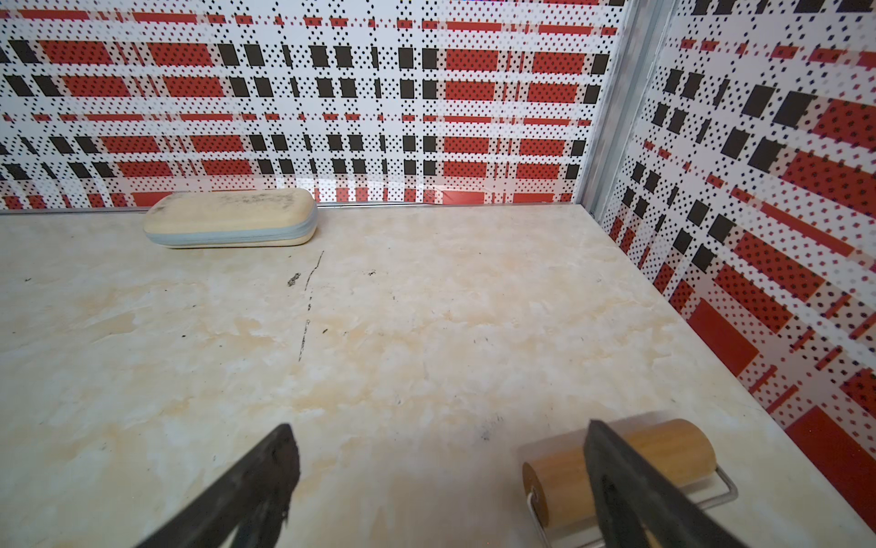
Input: Identify whether the wooden roller seen at (675,451) is left or right of the gripper in the image.
Output: Right, that's it.
Input: I want to know how far the wooden roller seen at (675,451) is from the camera.
Output: 17.0 cm or so.
